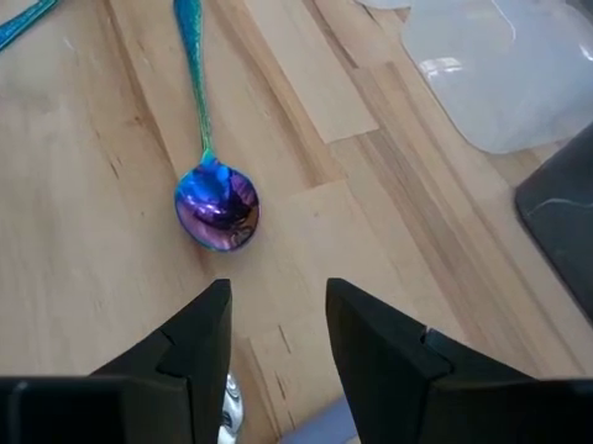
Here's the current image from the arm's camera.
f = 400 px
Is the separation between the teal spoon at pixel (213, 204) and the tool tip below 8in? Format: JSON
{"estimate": true}
